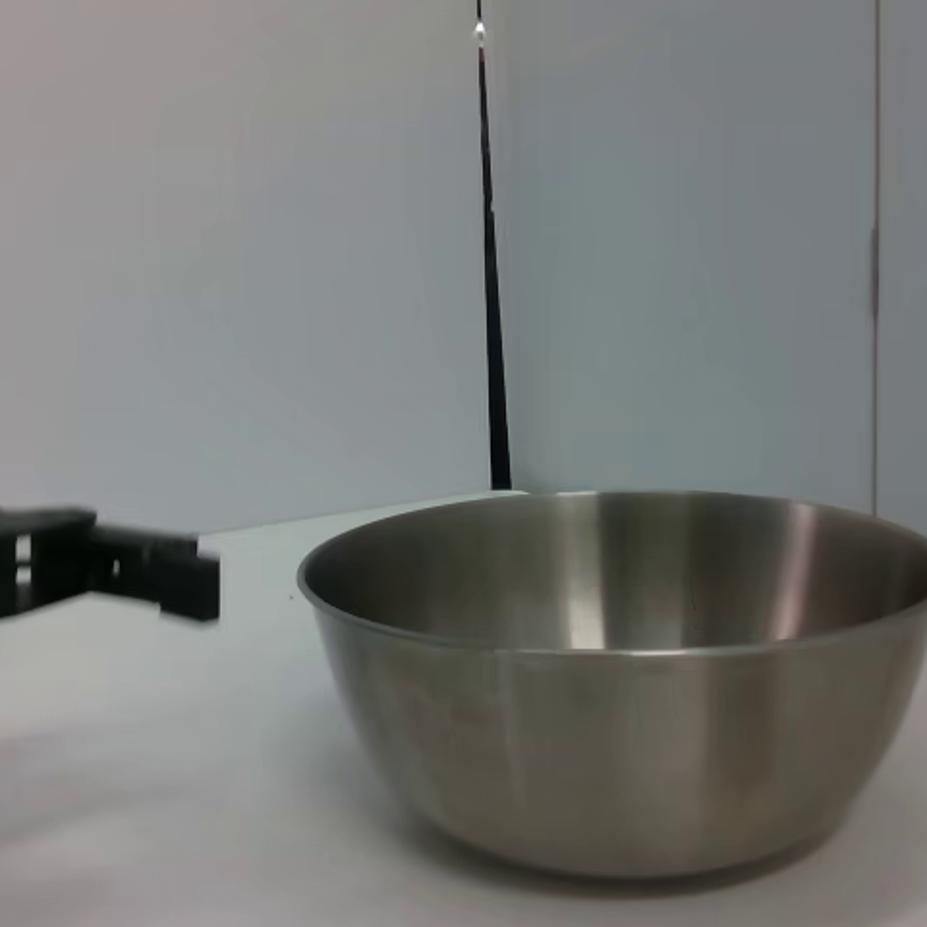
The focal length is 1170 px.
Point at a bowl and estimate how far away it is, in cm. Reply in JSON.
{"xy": [626, 667], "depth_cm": 32.4}
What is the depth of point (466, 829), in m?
0.38
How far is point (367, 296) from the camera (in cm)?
94.2
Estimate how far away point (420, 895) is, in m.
0.39
